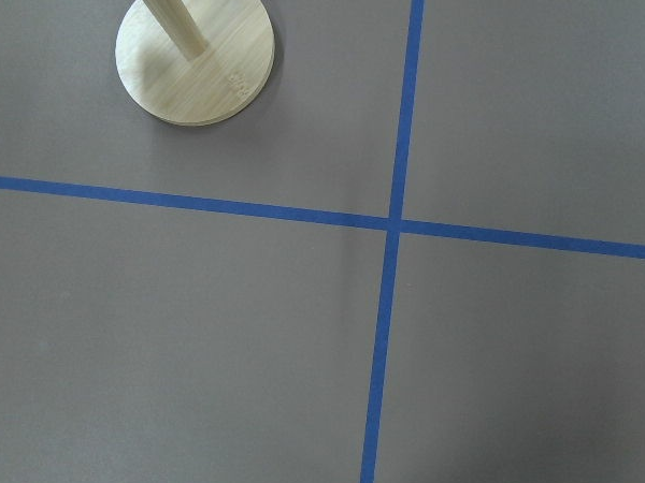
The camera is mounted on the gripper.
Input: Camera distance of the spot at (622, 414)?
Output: 35.2cm or so.
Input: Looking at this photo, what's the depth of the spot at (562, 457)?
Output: Its depth is about 35.2cm.
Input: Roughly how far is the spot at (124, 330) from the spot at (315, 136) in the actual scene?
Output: ~20.9cm
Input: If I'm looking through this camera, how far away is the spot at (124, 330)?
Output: The depth is 38.5cm.
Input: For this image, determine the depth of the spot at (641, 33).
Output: That's 37.8cm.
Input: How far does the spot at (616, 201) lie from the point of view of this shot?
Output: It's 36.7cm away.
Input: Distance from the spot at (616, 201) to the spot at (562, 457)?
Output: Straight line: 19.1cm.
